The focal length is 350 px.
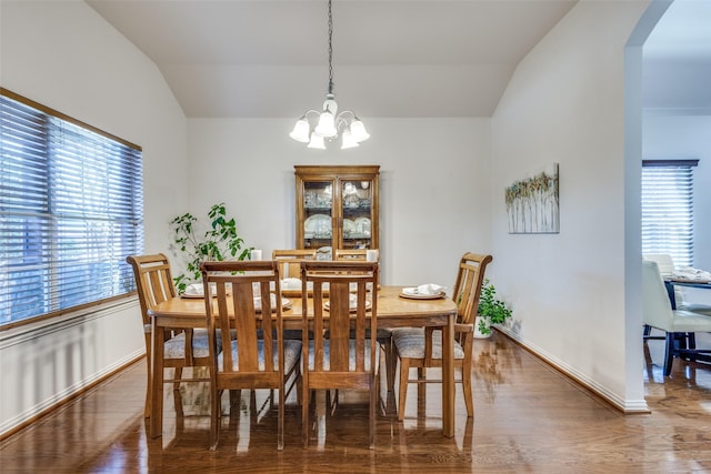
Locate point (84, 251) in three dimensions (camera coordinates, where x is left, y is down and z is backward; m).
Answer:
(2.01, 0.11, -2.59)

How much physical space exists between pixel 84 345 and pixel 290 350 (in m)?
1.70

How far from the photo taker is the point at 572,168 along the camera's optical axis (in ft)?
8.77

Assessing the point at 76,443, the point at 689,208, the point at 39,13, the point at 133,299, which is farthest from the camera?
the point at 689,208

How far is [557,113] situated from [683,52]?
5.93 feet

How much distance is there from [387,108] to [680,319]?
3345 millimetres

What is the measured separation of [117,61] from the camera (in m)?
2.98

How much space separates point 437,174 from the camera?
4.31 metres

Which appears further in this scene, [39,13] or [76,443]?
[39,13]

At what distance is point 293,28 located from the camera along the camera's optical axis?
10.0 ft

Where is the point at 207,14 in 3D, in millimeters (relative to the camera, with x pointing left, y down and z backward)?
(1228, -1840, -2883)

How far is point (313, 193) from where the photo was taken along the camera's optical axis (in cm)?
400

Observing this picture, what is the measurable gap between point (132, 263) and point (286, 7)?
2270 millimetres

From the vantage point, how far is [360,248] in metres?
4.04

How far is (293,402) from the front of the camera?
2.32m

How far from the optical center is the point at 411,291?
234 cm

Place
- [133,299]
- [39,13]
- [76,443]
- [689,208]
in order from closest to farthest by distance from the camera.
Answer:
[76,443]
[39,13]
[133,299]
[689,208]

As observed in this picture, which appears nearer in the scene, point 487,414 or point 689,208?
point 487,414

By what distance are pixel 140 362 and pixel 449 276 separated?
3350 millimetres

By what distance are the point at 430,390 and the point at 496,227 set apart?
2.41 meters

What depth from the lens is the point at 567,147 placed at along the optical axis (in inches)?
108

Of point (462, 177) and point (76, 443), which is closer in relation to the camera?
point (76, 443)

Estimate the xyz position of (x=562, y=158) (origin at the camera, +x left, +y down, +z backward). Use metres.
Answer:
(-1.67, -0.64, -2.81)
